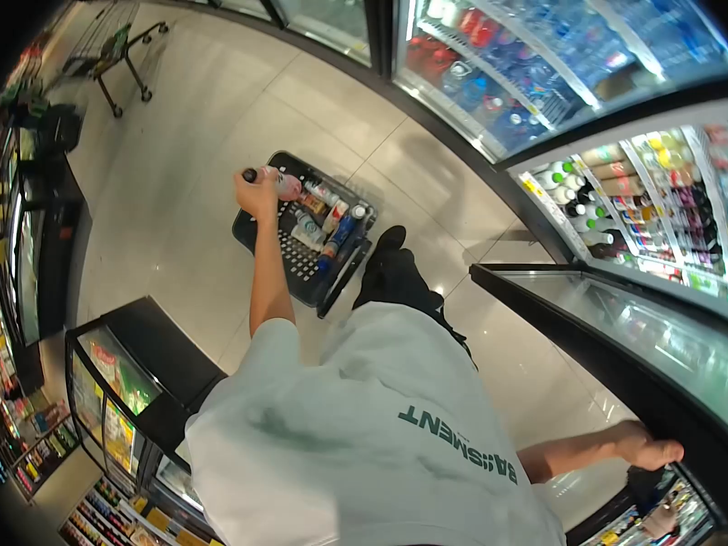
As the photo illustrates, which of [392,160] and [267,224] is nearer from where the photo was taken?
[267,224]

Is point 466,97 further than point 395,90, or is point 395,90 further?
point 395,90

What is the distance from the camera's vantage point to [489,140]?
1.024m

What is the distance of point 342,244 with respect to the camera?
55.66 inches

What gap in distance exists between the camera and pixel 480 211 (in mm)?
1439

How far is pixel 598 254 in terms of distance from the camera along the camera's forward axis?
3.362ft

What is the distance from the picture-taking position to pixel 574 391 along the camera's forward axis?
150.7 centimetres

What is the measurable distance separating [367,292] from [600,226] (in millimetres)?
1302

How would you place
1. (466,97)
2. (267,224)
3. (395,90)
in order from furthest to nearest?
(395,90)
(466,97)
(267,224)

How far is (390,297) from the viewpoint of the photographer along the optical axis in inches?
57.76

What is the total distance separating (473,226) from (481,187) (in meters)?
0.235

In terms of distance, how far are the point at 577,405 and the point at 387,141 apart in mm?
2367

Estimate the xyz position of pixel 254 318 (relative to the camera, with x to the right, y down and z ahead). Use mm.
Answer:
(-186, 74, 445)

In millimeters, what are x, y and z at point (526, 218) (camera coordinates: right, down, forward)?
(879, -314, 1323)

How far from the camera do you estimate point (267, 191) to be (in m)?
0.513

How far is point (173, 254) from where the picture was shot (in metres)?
1.832

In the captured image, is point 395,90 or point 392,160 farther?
point 392,160

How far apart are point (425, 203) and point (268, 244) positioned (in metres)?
1.184

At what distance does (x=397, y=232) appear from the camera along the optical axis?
153.9 centimetres

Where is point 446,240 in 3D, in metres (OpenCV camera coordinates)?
(0.469, -0.186, 1.537)

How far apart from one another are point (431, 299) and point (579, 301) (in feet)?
2.767

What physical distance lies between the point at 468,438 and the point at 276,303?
35.9cm

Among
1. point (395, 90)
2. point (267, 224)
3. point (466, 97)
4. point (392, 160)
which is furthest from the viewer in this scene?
point (392, 160)
